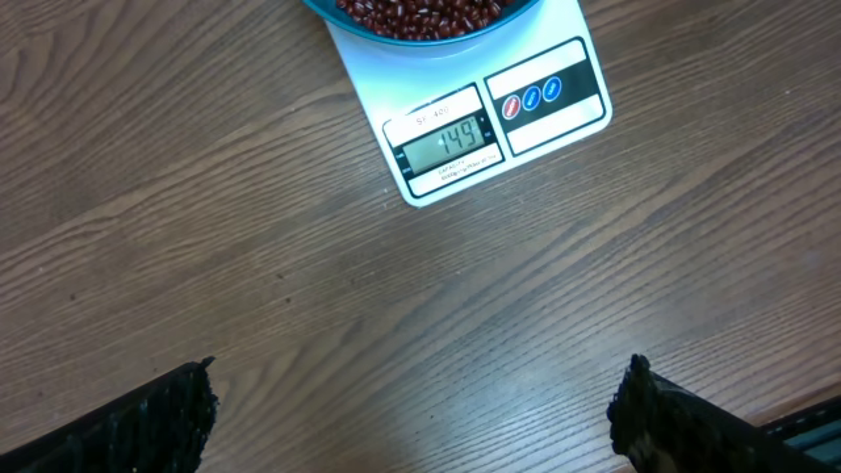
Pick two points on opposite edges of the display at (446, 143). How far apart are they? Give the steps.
Actual size ≈ 5.1 cm
Opposite edges: (408, 159), (479, 130)
Size in pixels = √((479 − 408)² + (159 − 130)²) = 77 px
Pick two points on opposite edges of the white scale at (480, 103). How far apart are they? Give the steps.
Actual size ≈ 15.3 cm
Opposite edges: (369, 118), (586, 25)
Size in pixels = √((586 − 369)² + (118 − 25)²) = 236 px
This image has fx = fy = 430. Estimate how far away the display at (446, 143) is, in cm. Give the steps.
Depth = focal length × actual size ÷ size in pixels = 430 × 5.1 ÷ 77 = 28.5 cm
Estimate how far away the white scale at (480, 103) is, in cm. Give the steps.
Depth = focal length × actual size ÷ size in pixels = 430 × 15.3 ÷ 236 = 27.9 cm
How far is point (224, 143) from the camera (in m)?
0.310
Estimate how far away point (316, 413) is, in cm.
33.5
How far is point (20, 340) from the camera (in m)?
0.335
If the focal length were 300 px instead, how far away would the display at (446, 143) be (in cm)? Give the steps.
Depth = focal length × actual size ÷ size in pixels = 300 × 5.1 ÷ 77 = 19.9 cm
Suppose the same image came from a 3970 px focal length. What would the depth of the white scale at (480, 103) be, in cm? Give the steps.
Depth = focal length × actual size ÷ size in pixels = 3970 × 15.3 ÷ 236 = 257.4 cm
